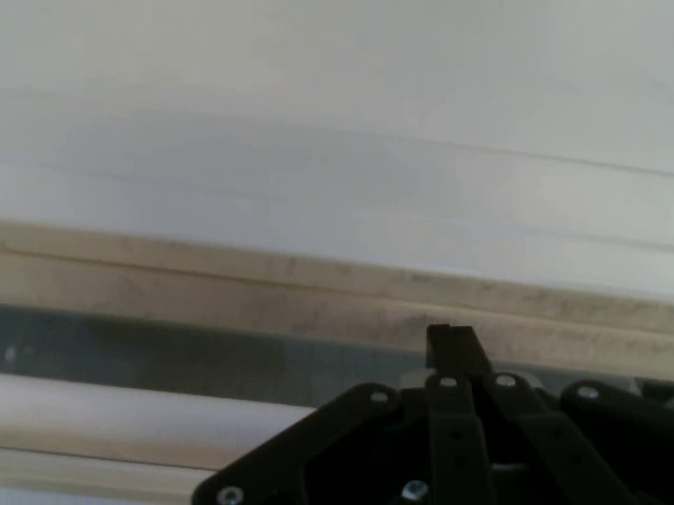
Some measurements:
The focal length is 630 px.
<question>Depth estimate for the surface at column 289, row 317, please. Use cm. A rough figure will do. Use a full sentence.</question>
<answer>Relative to the camera, the surface at column 289, row 317 sits at a depth of 21 centimeters.</answer>
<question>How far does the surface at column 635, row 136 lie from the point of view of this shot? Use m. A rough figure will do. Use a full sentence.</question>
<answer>The z-distance from the camera to the surface at column 635, row 136 is 0.25 meters.</answer>
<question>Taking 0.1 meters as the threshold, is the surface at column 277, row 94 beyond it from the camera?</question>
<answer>Yes.</answer>
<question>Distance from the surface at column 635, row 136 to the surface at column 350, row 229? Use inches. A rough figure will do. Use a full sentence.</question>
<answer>The straight-line distance between the surface at column 350, row 229 and the surface at column 635, row 136 is 5 inches.</answer>
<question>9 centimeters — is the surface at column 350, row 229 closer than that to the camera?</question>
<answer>No.</answer>
